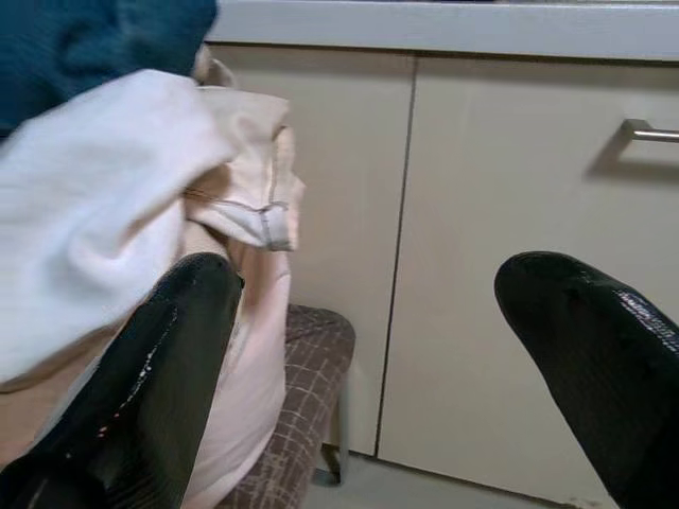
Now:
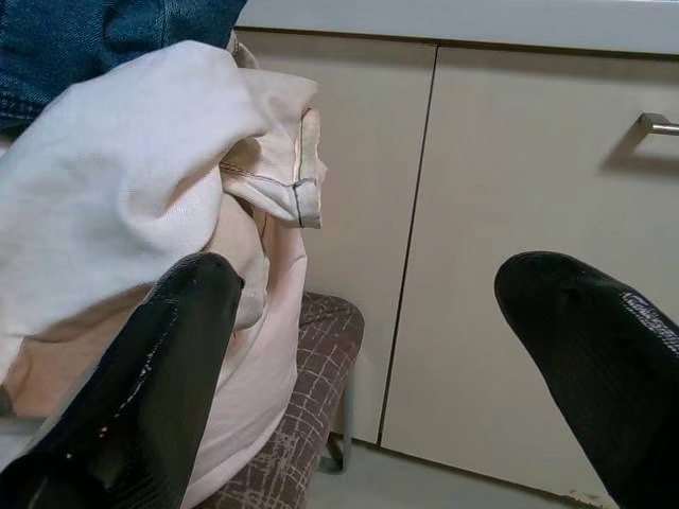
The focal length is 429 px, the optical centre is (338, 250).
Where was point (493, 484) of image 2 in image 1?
[492, 491]
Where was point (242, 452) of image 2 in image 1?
[229, 475]
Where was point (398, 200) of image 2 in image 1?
[384, 211]
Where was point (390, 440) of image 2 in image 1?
[387, 451]
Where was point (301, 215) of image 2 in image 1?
[271, 241]
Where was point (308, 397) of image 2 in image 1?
[297, 414]
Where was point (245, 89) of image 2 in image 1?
[209, 116]
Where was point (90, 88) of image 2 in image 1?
[43, 125]
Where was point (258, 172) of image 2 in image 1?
[227, 197]
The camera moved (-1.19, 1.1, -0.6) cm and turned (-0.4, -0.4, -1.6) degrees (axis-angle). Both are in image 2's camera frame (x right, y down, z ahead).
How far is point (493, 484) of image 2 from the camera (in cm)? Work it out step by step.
Same point in image 1: (492, 491)
Lens distortion: small
Corrected for the turn = (492, 491) rotated by (0.4, 0.4, 1.6) degrees = (488, 492)
Disparity in y = 492 - 484 = 8 px, too small to triangulate
Depth by eye ≈ 80.0 cm
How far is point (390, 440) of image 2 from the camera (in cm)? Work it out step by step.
Same point in image 1: (387, 451)
Lens distortion: small
Corrected for the turn = (387, 451) rotated by (0.4, 0.4, 1.6) degrees = (384, 449)
Disparity in y = 449 - 440 = 9 px, too small to triangulate
Depth by eye ≈ 78.7 cm
